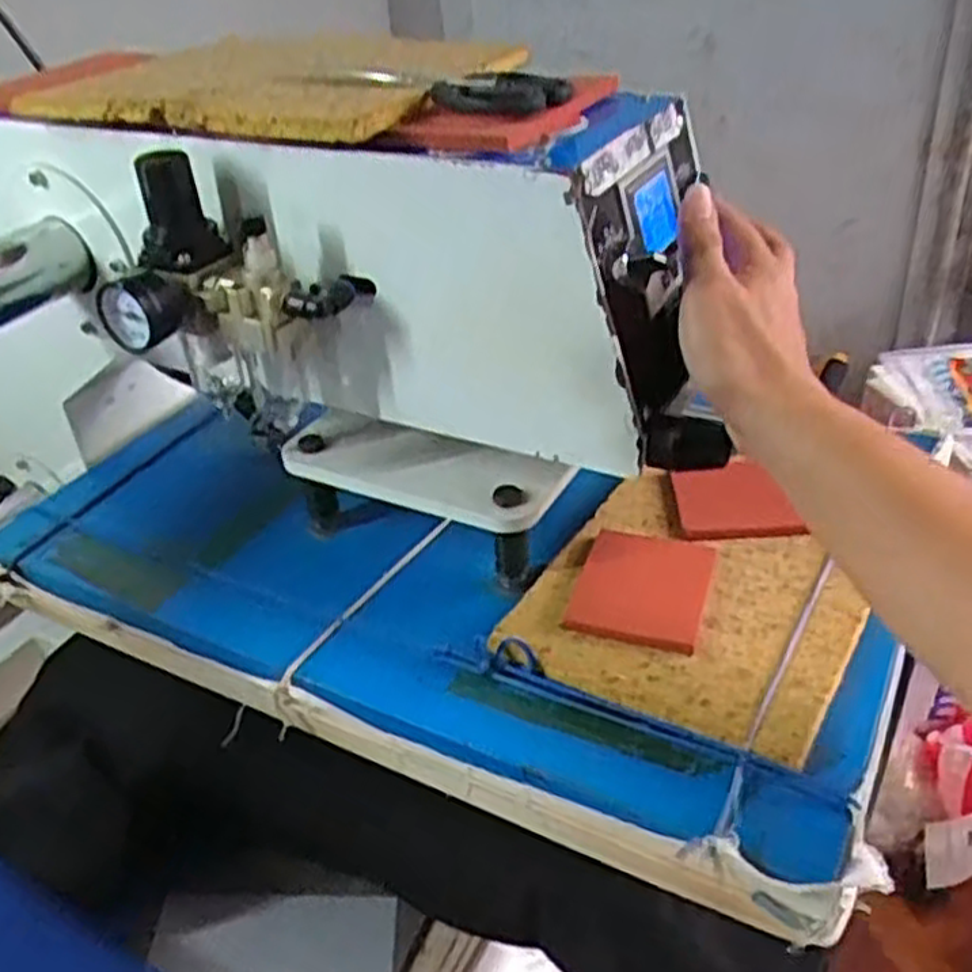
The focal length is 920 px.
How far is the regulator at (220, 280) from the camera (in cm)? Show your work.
Edges: (134, 162), (351, 305)
Physical span ≈ 14.4 cm
Apparent span = √((351 − 134)² + (305 − 162)²) = 260 px
Distance from the camera = focal length × physical span ÷ apparent span = 920 × 14.4 ÷ 260 = 51.0 cm
